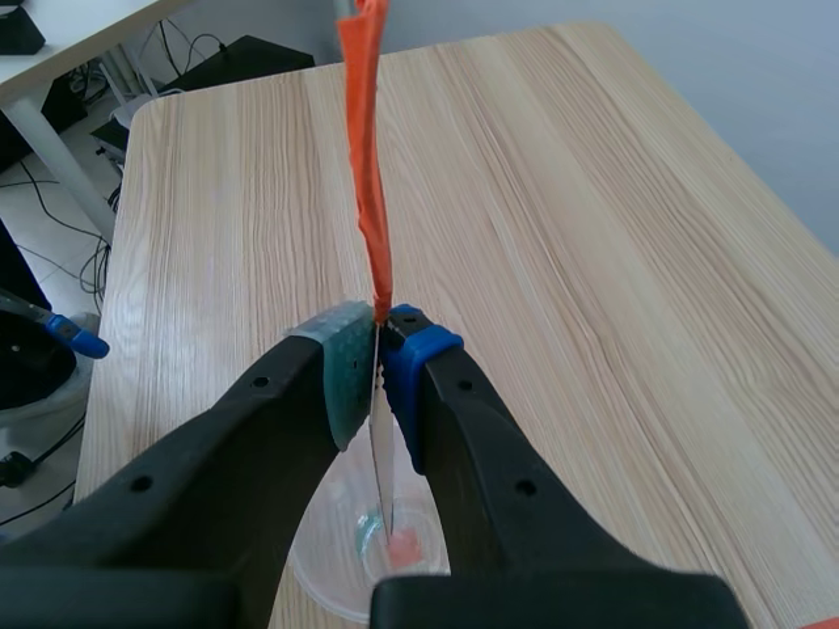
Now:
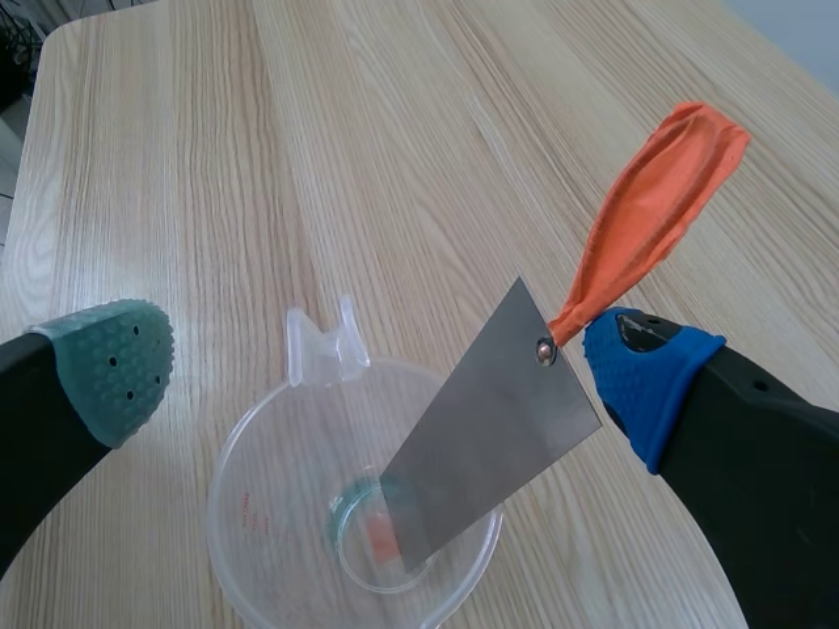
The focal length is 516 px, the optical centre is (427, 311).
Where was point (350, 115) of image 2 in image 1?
[386, 201]
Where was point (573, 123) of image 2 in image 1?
[568, 221]
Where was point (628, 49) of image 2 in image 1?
[619, 156]
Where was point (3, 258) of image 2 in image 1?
[103, 305]
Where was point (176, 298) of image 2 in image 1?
[241, 348]
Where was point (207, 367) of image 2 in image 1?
hidden
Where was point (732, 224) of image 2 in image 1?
[688, 318]
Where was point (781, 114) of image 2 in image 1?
[739, 224]
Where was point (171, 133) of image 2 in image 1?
[238, 205]
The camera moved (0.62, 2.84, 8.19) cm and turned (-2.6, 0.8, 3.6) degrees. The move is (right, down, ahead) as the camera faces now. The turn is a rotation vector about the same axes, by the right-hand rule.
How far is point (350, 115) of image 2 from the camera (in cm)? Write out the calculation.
Same point in image 1: (386, 201)
Lens distortion: small
Corrected for the turn = (386, 201) rotated by (2.6, -0.8, -3.6) degrees = (371, 179)
Shift in y = 179 - 115 = 64 px
Pixels from centre = 179 - 311 = -132 px
Depth = (focal length × move down - pixels from centre × move ahead) / shift = (516 × 2.84 - (-132) × 8.19) / 64 = (1465.44 - (-1081.08)) / 64 = 2546.52 / 64 = 39.8 cm
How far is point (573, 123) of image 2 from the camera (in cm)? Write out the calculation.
Same point in image 1: (568, 221)
Lens distortion: small
Corrected for the turn = (568, 221) rotated by (2.6, -0.8, -3.6) degrees = (555, 189)
Shift in y = 189 - 123 = 66 px
Pixels from centre = 189 - 311 = -122 px
Depth = (focal length × move down - pixels from centre × move ahead) / shift = (516 × 2.84 - (-122) × 8.19) / 66 = (1465.44 - (-999.18)) / 66 = 2464.62 / 66 = 37.3 cm
